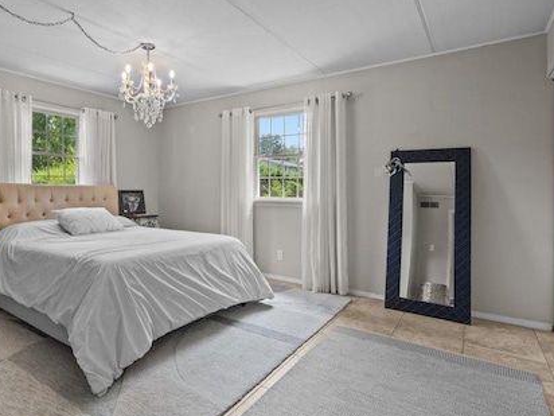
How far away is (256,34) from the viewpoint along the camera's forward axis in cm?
309

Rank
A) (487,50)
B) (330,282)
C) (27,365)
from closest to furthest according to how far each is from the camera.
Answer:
(27,365), (487,50), (330,282)

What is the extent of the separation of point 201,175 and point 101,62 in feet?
7.01

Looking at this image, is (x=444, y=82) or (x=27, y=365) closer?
(x=27, y=365)

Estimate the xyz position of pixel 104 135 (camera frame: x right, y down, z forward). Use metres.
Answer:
(-2.35, -0.99, 4.59)

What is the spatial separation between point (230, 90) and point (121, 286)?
3.30 metres

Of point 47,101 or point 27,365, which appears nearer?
point 27,365

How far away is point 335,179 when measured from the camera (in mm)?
4271

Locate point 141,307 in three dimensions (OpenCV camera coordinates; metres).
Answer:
(-0.93, 0.67, 2.41)

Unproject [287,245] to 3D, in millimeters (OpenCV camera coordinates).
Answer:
(90, 465, 4747)

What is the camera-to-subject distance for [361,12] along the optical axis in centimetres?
283

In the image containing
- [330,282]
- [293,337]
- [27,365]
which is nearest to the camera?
[27,365]

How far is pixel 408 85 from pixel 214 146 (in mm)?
2537

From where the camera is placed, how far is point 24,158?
3.75 m

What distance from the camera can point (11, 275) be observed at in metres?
2.81

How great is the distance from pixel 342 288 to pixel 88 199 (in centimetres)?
322

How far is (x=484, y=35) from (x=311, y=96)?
5.61 feet

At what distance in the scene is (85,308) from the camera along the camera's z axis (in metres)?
2.19

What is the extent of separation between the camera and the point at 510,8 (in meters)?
2.93

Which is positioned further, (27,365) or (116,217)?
(116,217)

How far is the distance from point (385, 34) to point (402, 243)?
201 cm

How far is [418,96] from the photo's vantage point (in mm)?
3904

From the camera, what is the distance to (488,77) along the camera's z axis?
3607 mm
